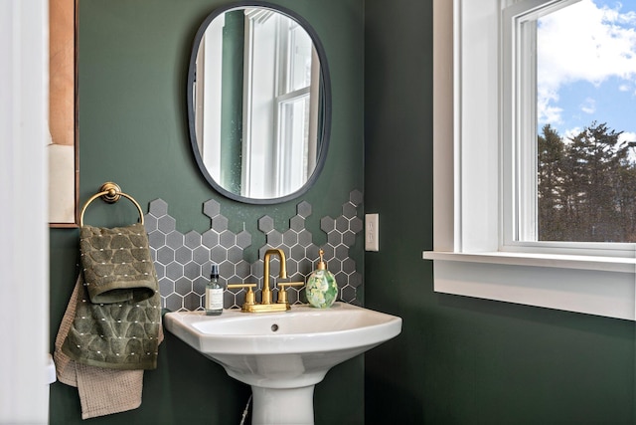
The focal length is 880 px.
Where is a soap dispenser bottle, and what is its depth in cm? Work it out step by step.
Location: (321, 286)
Opposite edges: (321, 308), (322, 250)
Span in pixels = √((322 − 321)² + (308 − 250)²) = 58 px
True span ≈ 16.8 cm
Depth = focal length × true span / span in pixels = 880 × 16.8 / 58 = 254.9 cm
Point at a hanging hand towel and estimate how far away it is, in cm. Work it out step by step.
Location: (116, 302)
Opposite edges: (114, 368), (117, 228)
Span in pixels = √((117 − 114)² + (368 − 228)²) = 140 px
True span ≈ 37.0 cm
Depth = focal length × true span / span in pixels = 880 × 37.0 / 140 = 232.6 cm
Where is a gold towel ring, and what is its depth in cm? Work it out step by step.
Location: (110, 198)
Opposite edges: (83, 204), (133, 198)
Span in pixels = √((133 − 83)² + (204 − 198)²) = 50 px
True span ≈ 13.6 cm
Depth = focal length × true span / span in pixels = 880 × 13.6 / 50 = 239.4 cm
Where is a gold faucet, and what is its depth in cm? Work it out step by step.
Location: (266, 290)
Opposite edges: (254, 312), (284, 253)
Span in pixels = √((284 − 254)² + (312 − 253)²) = 66 px
True span ≈ 18.8 cm
Depth = focal length × true span / span in pixels = 880 × 18.8 / 66 = 250.7 cm
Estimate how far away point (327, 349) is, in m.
2.161
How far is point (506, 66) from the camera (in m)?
2.406
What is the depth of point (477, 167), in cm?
239.6
